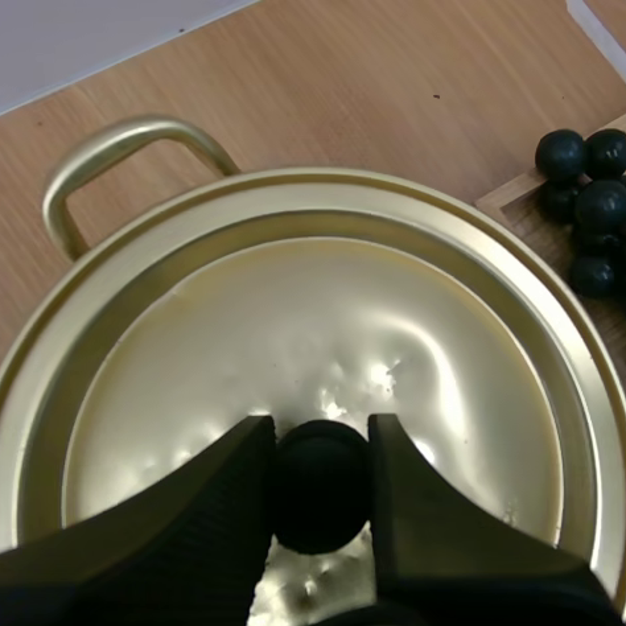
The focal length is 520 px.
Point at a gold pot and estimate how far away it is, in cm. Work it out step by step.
Position in the image: (299, 296)
Edges: (20, 336), (620, 385)
Apparent size = sqrt((620 - 20)^2 + (385 - 336)^2) = 602 px
Physical size: about 16.6 cm
Depth = focal length * physical size / apparent size = 520 * 16.6 / 602 = 14.3 cm
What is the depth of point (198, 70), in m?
0.239
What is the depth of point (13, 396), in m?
0.131
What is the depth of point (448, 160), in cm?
24.4
